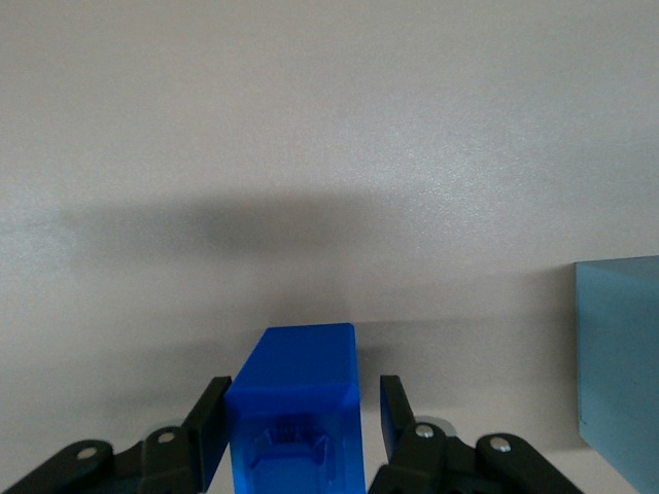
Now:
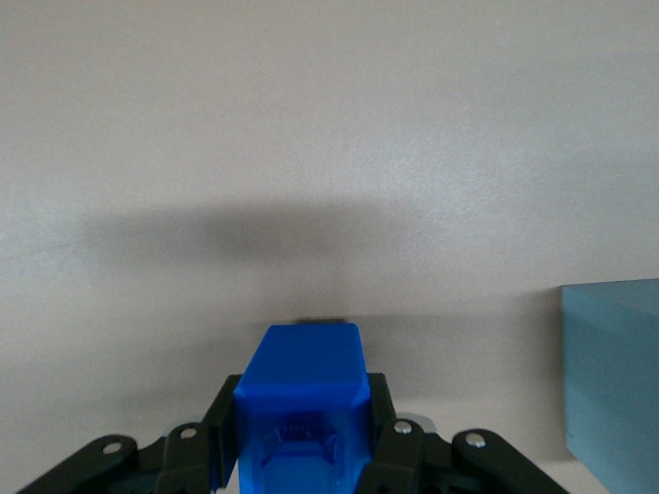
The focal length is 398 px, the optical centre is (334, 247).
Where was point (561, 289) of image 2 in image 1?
[575, 266]
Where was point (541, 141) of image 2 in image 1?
[554, 105]
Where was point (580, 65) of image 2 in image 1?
[598, 20]
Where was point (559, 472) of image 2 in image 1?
[571, 461]
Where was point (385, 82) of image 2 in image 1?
[384, 42]
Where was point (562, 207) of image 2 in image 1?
[577, 177]
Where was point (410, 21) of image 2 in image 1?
out of view
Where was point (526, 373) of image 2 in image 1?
[537, 356]
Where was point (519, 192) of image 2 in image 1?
[530, 162]
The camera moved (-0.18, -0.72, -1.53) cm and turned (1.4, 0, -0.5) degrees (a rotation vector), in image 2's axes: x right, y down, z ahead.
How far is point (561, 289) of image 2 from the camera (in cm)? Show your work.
Match in image 1: (575, 266)
Lens distortion: small
Without the rotation = (575, 266) rotated by (-1.4, 0, 0.5) degrees = (575, 278)
Shift in x = 575 - 561 = 14 px
Pixels from centre = 575 - 334 = 241 px
Depth = (focal length × move right - pixels from centre × move ahead) / shift = (398 × (-0.18) - 241 × (-1.53)) / 14 = (-71.64 - (-368.73)) / 14 = 297.09 / 14 = 21.2 cm
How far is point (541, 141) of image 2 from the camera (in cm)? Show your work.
Match in image 1: (554, 105)
Lens distortion: small
Without the rotation = (554, 105) rotated by (-1.4, 0, 0.5) degrees = (553, 118)
Shift in y = 118 - 141 = -23 px
Pixels from centre = 118 - 247 = -129 px
Depth = (focal length × move down - pixels from centre × move ahead) / shift = (398 × (-0.72) - (-129) × (-1.53)) / (-23) = (-286.56 - 197.37) / (-23) = -483.93 / (-23) = 21.0 cm
